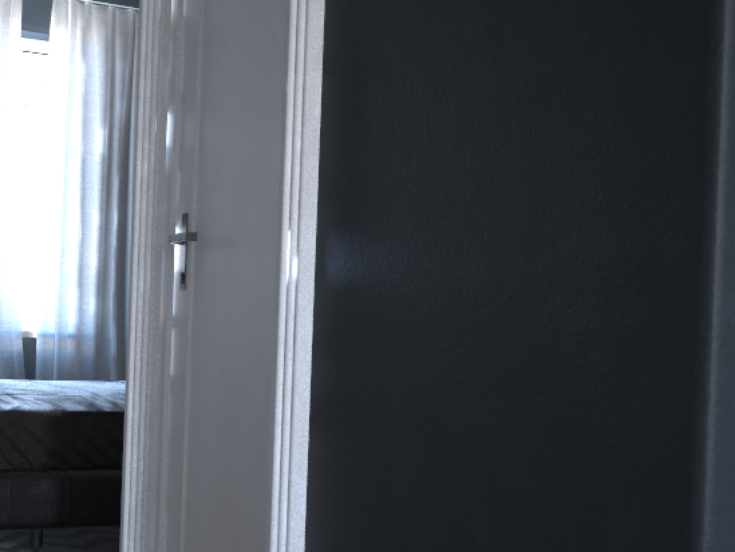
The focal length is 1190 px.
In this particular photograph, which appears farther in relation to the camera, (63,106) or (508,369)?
(63,106)

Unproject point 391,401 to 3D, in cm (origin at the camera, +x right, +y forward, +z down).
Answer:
(4, 222, 23)

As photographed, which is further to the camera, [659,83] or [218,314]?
[218,314]

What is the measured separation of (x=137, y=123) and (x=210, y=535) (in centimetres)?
118

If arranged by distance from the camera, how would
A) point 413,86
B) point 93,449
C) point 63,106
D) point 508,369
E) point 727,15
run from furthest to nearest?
1. point 63,106
2. point 93,449
3. point 413,86
4. point 508,369
5. point 727,15

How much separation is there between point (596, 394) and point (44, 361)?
5522 mm

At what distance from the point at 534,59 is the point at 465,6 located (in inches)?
9.3

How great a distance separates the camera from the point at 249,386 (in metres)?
2.84

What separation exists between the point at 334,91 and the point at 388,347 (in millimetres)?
583

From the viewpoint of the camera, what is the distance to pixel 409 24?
88.5 inches

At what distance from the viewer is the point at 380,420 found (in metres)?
2.25

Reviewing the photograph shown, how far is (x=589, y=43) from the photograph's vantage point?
180cm

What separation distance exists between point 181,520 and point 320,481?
851mm

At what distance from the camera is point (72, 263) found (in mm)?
6899

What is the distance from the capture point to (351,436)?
234 cm

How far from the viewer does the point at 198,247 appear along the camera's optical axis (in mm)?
3168

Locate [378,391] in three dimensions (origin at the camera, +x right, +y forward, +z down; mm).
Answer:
(20, 2260, 221)

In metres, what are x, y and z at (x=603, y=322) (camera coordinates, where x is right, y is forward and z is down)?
(0.34, 1.74, 0.07)

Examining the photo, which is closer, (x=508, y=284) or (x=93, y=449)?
(x=508, y=284)

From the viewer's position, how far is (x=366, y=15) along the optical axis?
94.1 inches

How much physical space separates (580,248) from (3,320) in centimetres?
538

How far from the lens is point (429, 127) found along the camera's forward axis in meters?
2.17

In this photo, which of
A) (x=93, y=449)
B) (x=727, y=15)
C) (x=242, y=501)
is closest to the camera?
(x=727, y=15)
